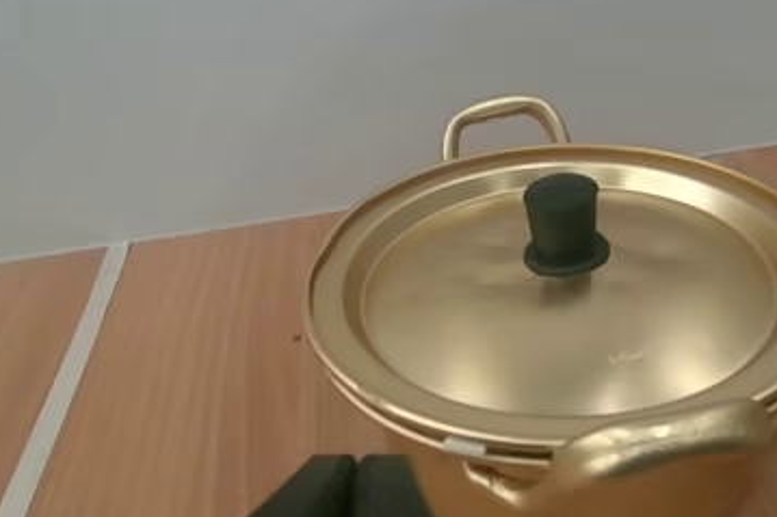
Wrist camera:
Edge to edge, how wide is the black knob at column 565, row 226? In cm, please.
Around 2.1 cm, I'd say.
What's the span of the black knob at column 565, row 226 along its longest direction? In cm, please.
About 3.2 cm.
Tell me the distance between the camera and the black knob at column 565, row 226. In cm, please.
Depth: 25.7 cm.
